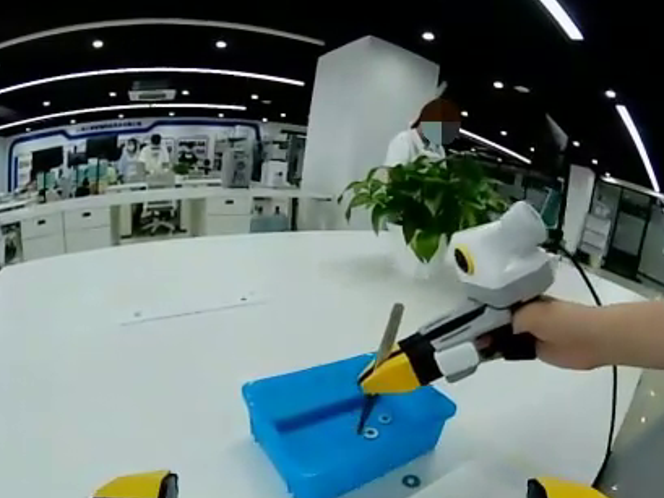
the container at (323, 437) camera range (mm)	290
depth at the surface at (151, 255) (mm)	855
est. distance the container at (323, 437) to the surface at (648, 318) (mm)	309
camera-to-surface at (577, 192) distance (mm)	4425
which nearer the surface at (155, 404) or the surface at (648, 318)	surface at (648, 318)
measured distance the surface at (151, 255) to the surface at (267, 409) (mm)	725
